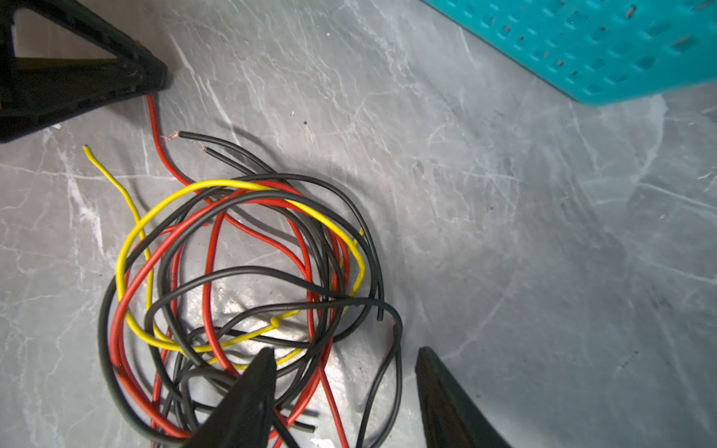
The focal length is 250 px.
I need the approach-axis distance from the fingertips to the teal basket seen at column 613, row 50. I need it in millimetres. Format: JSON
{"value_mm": 66}
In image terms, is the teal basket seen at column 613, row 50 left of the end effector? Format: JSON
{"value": false}
